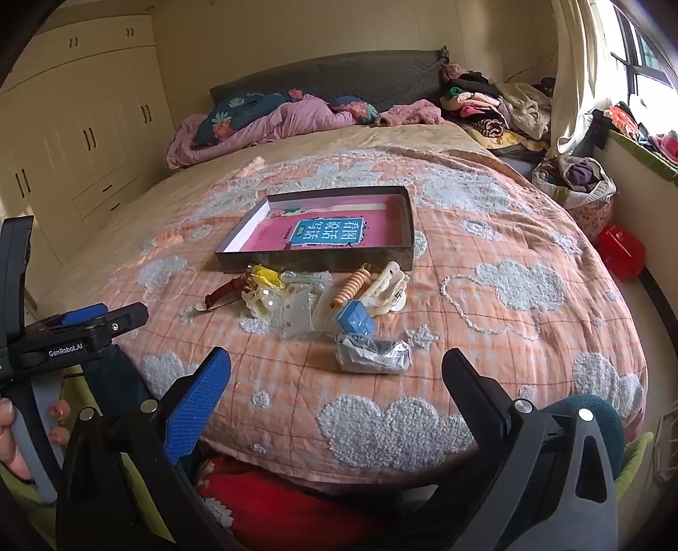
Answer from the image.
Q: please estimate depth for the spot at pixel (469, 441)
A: Depth: 19.1 centimeters.
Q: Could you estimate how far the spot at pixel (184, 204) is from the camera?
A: About 76.7 centimeters.
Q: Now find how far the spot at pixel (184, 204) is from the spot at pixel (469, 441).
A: They're about 96.7 centimeters apart.
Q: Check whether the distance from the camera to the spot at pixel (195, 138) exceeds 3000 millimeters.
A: no
